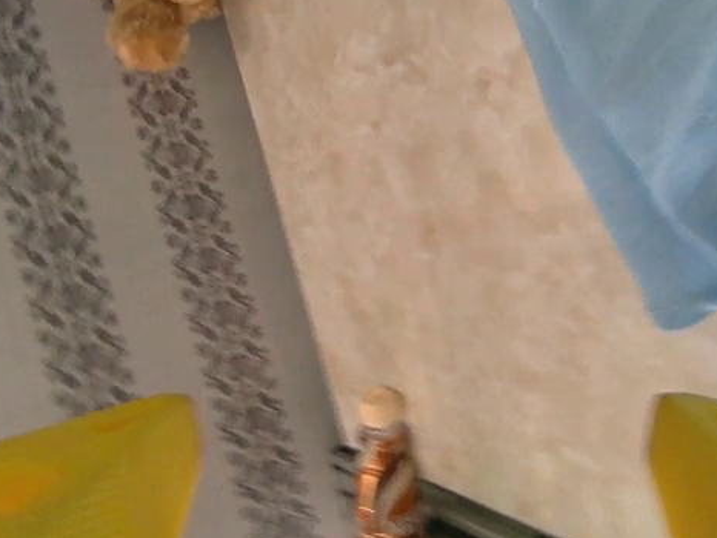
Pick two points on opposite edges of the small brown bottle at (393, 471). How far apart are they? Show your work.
Physical size ~ 4.9 cm
Opposite edges: (355, 473), (417, 471)
Size in the image = sqrt((417 - 355)**2 + (473 - 471)**2) = 62 px
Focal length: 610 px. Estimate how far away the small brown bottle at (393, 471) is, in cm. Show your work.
Depth = focal length * physical size / size in the image = 610 * 4.9 / 62 = 48.2 cm
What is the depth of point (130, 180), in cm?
62.6
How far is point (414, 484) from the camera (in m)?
0.484
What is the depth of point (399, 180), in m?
0.410
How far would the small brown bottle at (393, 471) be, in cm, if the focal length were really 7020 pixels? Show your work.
Depth = focal length * physical size / size in the image = 7020 * 4.9 / 62 = 554.8 cm
